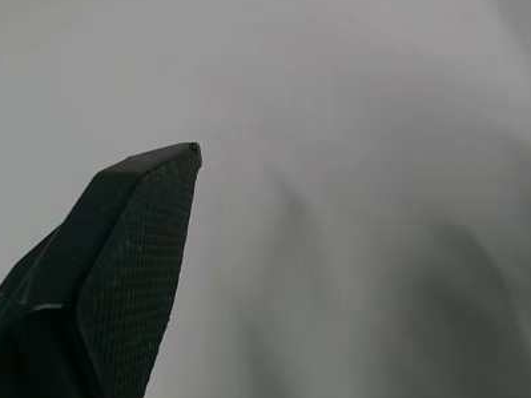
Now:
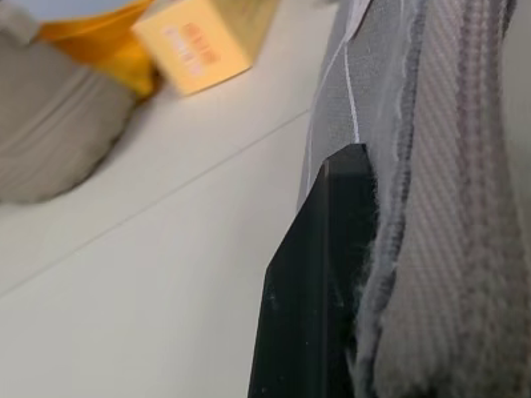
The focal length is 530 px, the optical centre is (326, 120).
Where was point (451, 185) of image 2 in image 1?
out of view
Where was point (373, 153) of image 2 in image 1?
out of view
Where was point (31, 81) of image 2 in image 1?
out of view
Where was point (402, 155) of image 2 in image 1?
out of view
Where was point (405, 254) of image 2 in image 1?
out of view
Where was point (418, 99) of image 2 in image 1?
out of view
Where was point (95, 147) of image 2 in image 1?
out of view
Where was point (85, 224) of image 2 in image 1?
out of view
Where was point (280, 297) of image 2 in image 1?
on the gripper
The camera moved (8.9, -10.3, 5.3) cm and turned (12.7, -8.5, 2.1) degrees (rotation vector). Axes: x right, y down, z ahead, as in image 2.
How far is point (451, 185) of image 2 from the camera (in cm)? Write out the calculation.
In image 1: out of view, so can't triangulate
Estimated depth ≈ 5.6 cm
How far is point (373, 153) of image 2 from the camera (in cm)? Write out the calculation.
In image 1: out of view, so can't triangulate
Estimated depth ≈ 8.1 cm
